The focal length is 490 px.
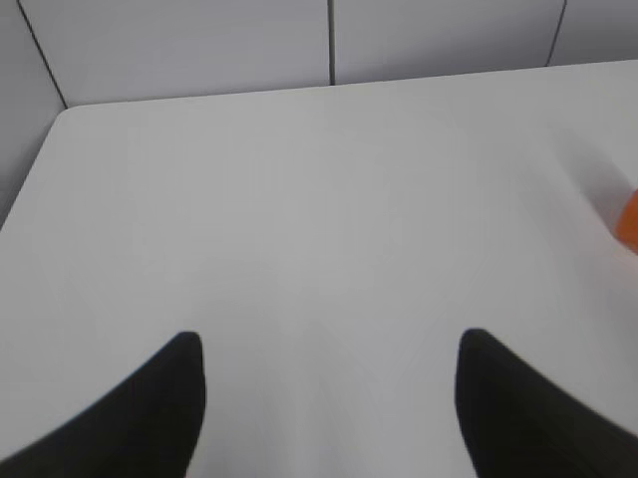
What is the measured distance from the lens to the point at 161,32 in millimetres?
568

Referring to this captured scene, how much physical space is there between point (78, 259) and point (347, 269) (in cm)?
22.7

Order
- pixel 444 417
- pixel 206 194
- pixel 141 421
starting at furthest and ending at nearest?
1. pixel 206 194
2. pixel 444 417
3. pixel 141 421

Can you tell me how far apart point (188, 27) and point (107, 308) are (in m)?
0.349

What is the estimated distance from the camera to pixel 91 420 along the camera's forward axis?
0.263ft

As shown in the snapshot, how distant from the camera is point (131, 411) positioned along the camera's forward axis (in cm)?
8.3

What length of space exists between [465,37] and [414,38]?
0.067 metres

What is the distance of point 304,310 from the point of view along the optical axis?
1.229 ft

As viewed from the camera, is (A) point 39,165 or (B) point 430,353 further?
(A) point 39,165

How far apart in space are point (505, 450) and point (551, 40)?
2.216 feet

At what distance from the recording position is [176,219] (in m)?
0.449

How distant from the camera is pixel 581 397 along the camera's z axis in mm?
321

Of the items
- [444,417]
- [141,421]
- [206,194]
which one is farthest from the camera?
[206,194]

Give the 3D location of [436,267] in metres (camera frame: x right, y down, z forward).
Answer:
(0.094, 0.035, 0.403)

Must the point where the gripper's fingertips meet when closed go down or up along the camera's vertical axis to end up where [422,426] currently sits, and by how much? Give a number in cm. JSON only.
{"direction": "down", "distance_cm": 9.5}

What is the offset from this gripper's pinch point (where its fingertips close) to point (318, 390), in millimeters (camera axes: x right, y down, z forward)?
(-4, 78, 208)

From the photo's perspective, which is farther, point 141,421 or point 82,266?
point 82,266

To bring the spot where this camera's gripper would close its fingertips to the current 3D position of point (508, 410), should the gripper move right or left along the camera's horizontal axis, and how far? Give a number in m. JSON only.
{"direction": "right", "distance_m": 0.033}

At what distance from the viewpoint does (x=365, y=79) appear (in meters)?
0.641

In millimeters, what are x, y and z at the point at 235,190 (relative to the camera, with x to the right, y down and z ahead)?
(-84, -34, 477)

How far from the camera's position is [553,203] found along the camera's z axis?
45.7 cm

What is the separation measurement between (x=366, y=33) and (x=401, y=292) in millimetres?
360

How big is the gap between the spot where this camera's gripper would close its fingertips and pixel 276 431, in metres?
0.216

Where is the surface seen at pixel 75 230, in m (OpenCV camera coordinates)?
(-0.220, 0.005, 0.440)

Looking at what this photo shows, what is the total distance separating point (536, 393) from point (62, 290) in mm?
390

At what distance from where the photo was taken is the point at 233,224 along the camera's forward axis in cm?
44.3

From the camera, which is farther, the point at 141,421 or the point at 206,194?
the point at 206,194
